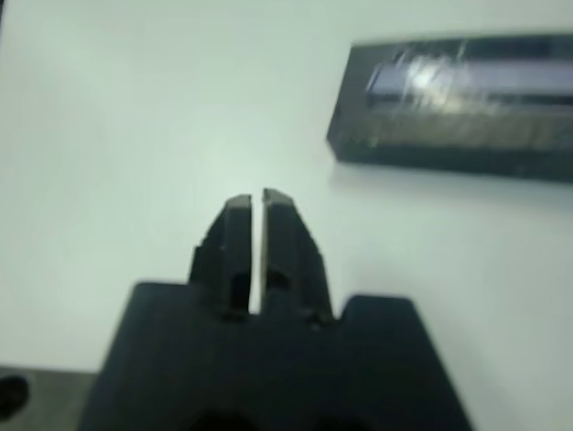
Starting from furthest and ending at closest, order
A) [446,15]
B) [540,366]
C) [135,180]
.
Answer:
[135,180] → [446,15] → [540,366]

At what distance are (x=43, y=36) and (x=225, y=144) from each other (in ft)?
1.056

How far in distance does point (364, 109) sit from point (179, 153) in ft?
0.425

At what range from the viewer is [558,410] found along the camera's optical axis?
0.116 m

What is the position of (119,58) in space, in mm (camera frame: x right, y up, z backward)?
(-149, 140, -281)

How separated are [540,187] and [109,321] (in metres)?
0.237

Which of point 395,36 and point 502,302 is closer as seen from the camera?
point 502,302

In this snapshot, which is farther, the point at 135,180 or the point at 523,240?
the point at 135,180

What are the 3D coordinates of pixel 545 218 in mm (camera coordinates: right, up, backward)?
(99, -1, -134)

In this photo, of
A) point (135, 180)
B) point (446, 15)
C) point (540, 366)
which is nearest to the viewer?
point (540, 366)

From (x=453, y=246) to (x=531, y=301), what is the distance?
0.032 meters

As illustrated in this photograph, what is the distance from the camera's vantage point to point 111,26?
30.3cm

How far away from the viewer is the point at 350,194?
16.5cm

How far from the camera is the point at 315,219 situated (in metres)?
0.167

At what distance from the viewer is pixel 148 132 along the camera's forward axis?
238mm

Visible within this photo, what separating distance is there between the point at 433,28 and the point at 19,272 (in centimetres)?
33.6

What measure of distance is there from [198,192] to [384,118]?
0.117 meters

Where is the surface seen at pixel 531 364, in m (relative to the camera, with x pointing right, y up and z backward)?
(0.089, -0.054, -0.123)

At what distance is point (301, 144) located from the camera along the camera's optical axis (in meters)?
0.186

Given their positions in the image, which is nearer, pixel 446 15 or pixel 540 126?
pixel 540 126

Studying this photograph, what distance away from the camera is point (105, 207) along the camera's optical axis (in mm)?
230

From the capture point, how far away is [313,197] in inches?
6.78

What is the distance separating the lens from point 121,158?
0.787 feet
